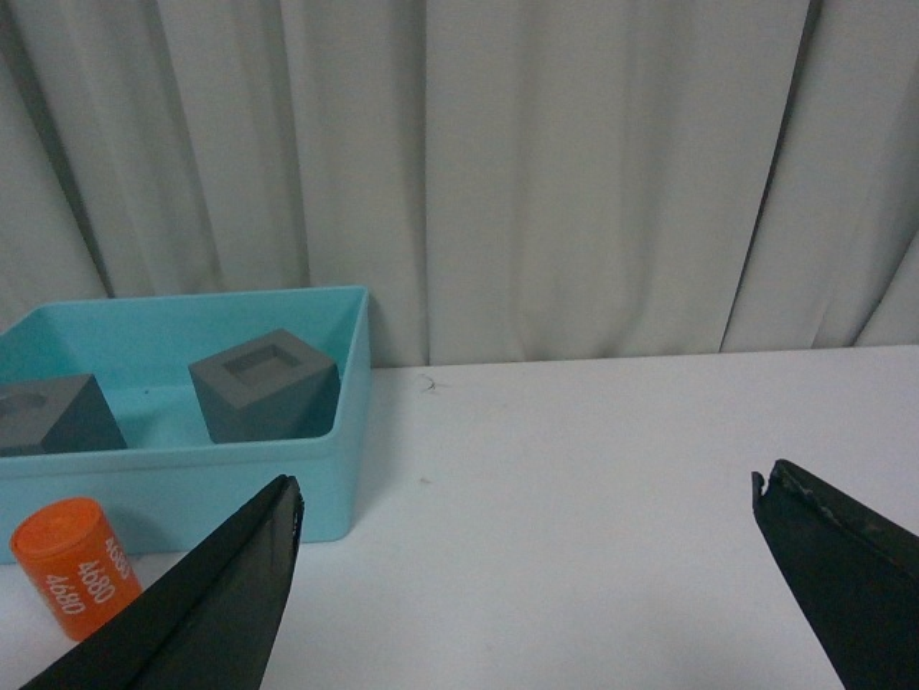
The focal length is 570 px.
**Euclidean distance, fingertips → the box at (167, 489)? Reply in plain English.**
About 346 millimeters.

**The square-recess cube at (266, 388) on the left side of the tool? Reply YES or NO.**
YES

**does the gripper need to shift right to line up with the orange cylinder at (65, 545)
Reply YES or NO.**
NO

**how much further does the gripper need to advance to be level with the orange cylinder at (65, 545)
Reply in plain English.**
I'd say 145 millimeters.

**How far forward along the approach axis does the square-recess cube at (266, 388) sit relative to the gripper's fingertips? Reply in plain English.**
About 294 millimeters.

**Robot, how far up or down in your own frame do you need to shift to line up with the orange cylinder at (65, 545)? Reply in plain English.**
Nudge it 185 millimeters down.

